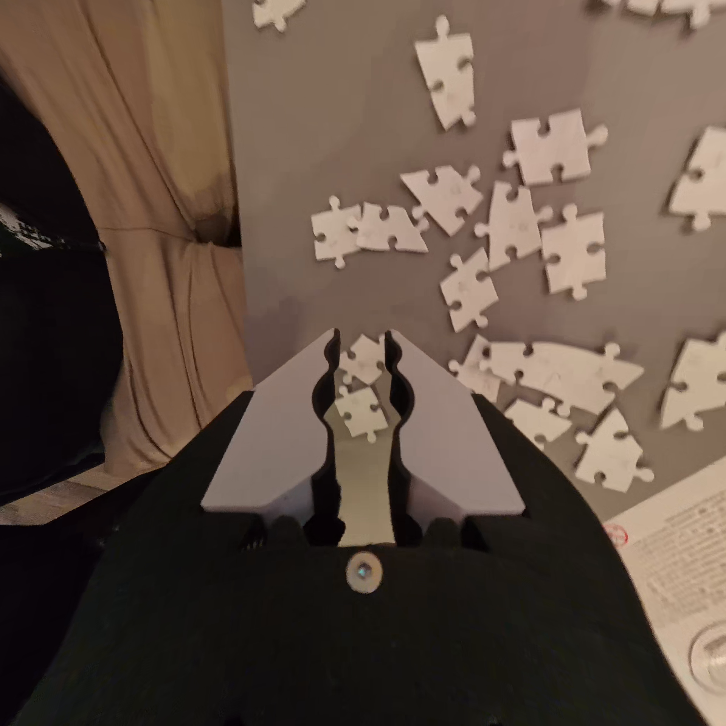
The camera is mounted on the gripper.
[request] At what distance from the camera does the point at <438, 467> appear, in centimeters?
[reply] 7.2 centimeters
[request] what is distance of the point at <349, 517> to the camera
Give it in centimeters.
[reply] 21.2 centimeters
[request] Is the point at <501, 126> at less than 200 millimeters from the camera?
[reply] yes
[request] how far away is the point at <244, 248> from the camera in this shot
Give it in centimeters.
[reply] 20.3 centimeters
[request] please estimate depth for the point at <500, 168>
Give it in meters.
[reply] 0.149 meters
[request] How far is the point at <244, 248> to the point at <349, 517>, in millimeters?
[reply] 197 millimeters
